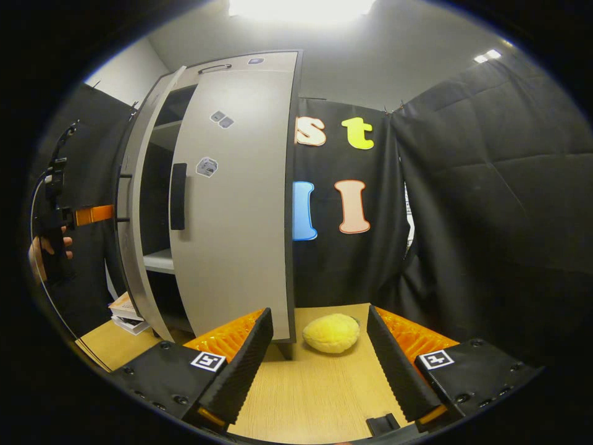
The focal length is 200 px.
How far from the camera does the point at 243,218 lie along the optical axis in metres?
0.370

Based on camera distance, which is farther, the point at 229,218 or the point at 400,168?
the point at 400,168

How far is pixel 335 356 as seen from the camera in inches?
18.05

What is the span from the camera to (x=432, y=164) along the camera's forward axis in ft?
2.442

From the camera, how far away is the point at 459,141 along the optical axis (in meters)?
0.555

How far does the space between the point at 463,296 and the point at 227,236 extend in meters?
0.866

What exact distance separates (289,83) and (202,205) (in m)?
0.380

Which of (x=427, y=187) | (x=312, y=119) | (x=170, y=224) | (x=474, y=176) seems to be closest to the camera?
(x=170, y=224)

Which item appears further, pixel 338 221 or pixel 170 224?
pixel 338 221

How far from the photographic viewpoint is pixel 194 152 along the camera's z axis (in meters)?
0.332

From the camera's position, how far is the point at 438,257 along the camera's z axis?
70.4cm

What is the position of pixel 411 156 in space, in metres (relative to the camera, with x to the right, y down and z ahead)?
(0.620, -0.418, 0.896)

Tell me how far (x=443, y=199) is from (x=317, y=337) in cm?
80.6

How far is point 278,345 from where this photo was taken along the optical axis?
0.525 metres

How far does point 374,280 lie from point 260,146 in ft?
3.070

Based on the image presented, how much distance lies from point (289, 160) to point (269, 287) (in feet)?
0.986

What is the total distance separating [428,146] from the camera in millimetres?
756

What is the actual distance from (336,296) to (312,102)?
4.291ft

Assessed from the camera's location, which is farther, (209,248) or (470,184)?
(470,184)

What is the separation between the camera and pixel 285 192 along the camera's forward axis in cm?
38.9

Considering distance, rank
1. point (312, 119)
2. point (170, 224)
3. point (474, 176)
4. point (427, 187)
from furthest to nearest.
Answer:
1. point (312, 119)
2. point (427, 187)
3. point (474, 176)
4. point (170, 224)

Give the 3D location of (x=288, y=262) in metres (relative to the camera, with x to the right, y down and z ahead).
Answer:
(-0.017, 0.093, 0.402)

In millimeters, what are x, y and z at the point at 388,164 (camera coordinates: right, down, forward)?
(528, -387, 1015)
